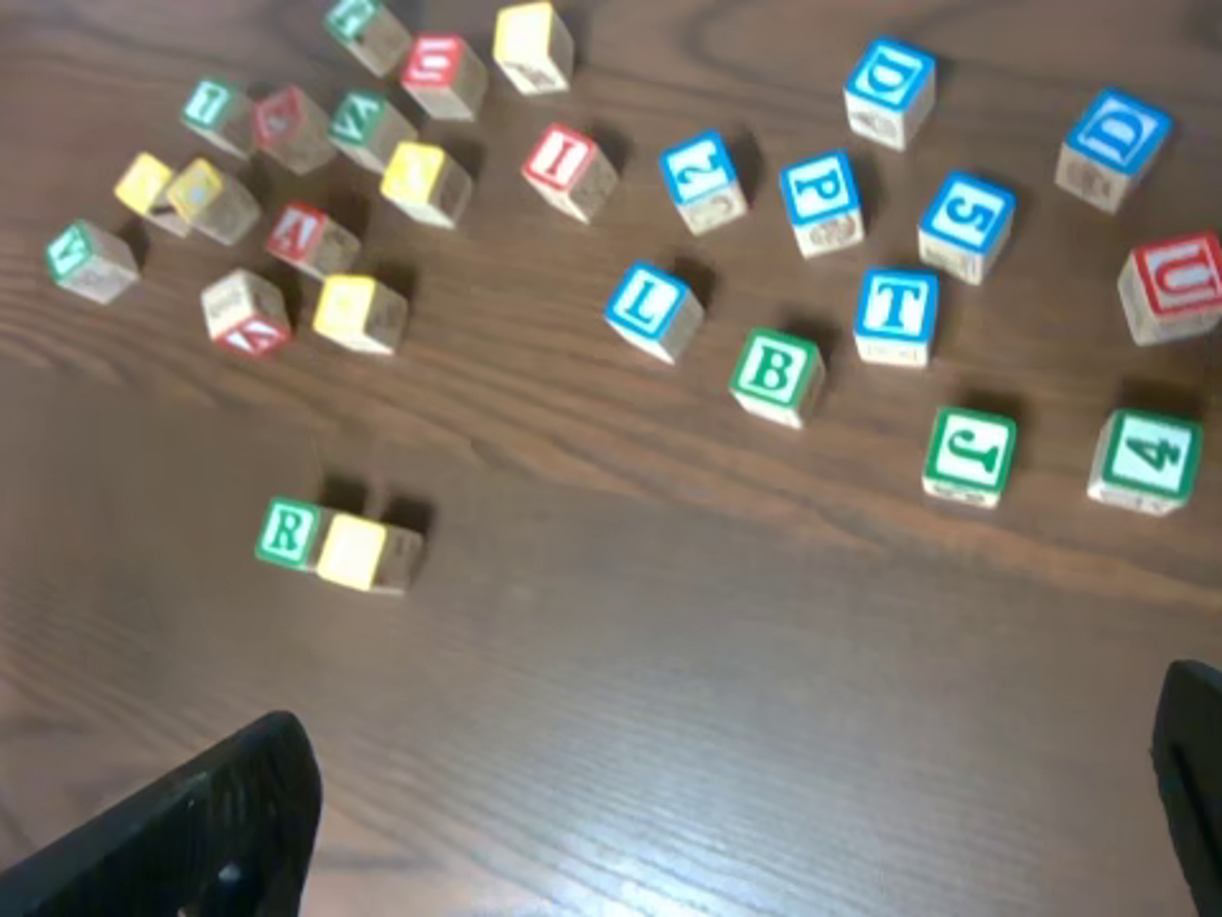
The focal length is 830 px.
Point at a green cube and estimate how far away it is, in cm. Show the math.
Position in the image: (1149, 454)
Edges: (1135, 510), (1156, 416)
Apparent size = sqrt((1156 - 1135)**2 + (510 - 416)**2) = 96 px
Real size ~ 3.6 cm
Depth = focal length * real size / apparent size = 830 * 3.6 / 96 = 31.1 cm
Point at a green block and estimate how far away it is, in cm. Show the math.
Position in the image: (294, 526)
Edges: (283, 566), (301, 502)
Apparent size = sqrt((301 - 283)**2 + (566 - 502)**2) = 66 px
Real size ~ 3.1 cm
Depth = focal length * real size / apparent size = 830 * 3.1 / 66 = 39.0 cm
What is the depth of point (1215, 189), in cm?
34.4
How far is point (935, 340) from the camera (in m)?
0.361
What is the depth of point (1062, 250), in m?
0.355
